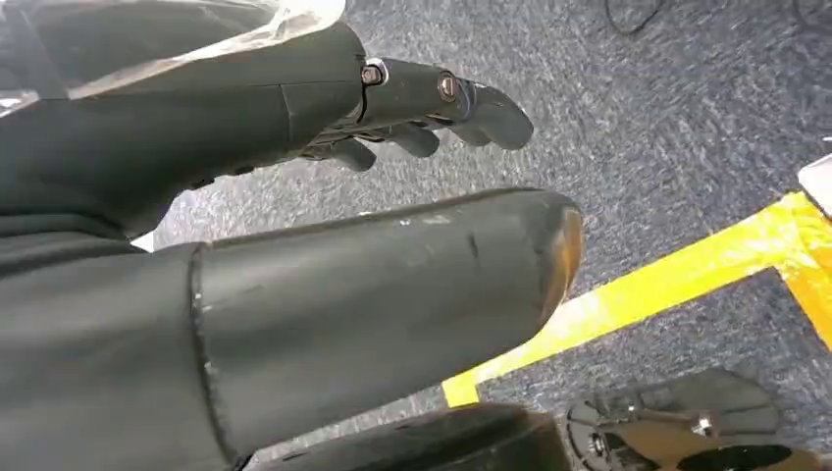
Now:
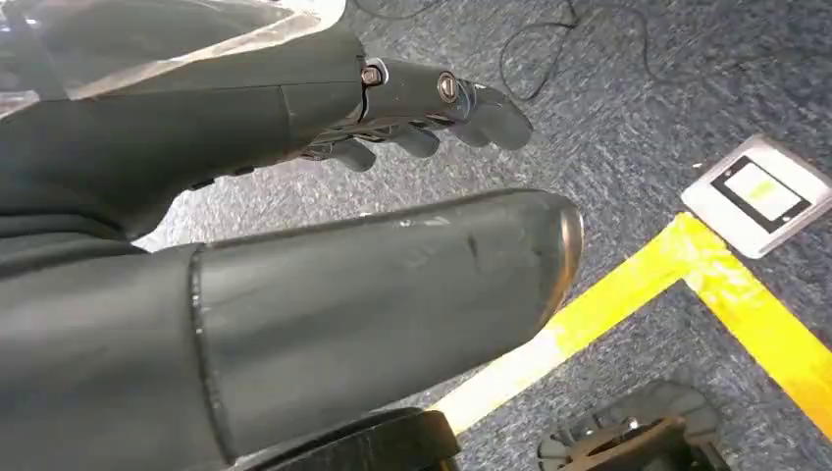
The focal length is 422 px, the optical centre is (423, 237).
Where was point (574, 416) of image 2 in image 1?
[613, 387]
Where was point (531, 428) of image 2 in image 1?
[565, 389]
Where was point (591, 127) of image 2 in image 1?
[701, 75]
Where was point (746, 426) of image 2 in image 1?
[809, 435]
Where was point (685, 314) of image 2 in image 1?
[767, 306]
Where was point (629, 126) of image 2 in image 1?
[751, 80]
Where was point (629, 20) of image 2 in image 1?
out of view
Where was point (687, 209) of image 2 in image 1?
[801, 189]
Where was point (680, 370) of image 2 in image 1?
[746, 363]
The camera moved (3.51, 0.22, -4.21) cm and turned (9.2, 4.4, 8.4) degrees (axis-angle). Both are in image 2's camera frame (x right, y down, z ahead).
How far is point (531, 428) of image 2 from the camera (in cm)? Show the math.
In image 1: (565, 389)
Lens distortion: small
Corrected for the turn = (565, 389) rotated by (-9.2, -4.4, -8.4) degrees = (565, 444)
Shift in x = 565 - 531 = 34 px
Pixels from centre = 565 - 423 = 142 px
Depth = (focal length * move right - pixels from centre * move ahead) / shift = (422 * 3.51 - 142 * (-4.21)) / 34 = (1481.22 - (-597.82)) / 34 = 2079.04 / 34 = 61.1 cm
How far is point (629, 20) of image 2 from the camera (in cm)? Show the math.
In image 1: out of view, so can't triangulate
Estimated depth ~ 64.6 cm
